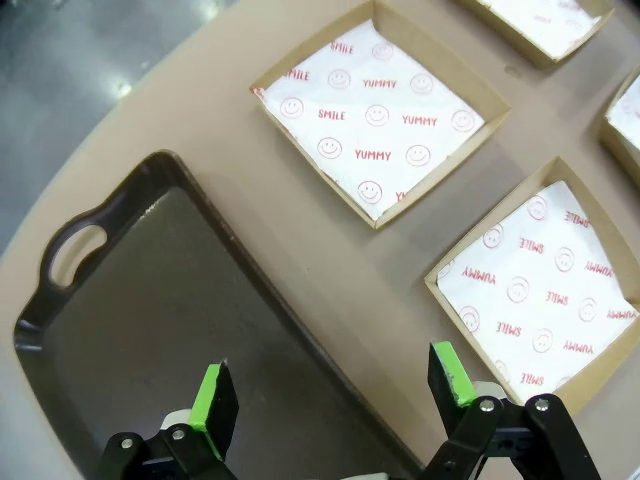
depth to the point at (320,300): 25.3 cm
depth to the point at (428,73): 26.0 cm
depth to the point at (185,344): 26.3 cm
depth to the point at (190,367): 26.0 cm
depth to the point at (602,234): 21.6 cm
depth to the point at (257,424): 24.6 cm
